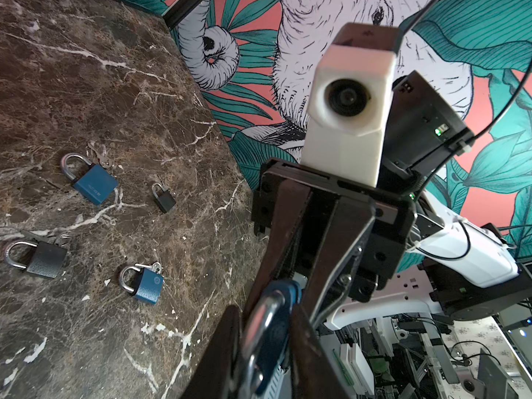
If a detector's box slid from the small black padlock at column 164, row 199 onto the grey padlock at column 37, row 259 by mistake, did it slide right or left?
Left.

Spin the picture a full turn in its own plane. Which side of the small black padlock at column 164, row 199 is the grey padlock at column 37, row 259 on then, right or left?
Left.

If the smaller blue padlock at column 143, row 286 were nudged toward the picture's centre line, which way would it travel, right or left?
Right.

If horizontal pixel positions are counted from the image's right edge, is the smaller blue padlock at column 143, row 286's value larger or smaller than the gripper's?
Larger.

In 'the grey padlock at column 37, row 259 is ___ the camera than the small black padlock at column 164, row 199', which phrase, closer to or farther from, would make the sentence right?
Closer to.

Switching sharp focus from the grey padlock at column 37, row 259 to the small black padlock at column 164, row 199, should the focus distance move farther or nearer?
Farther.

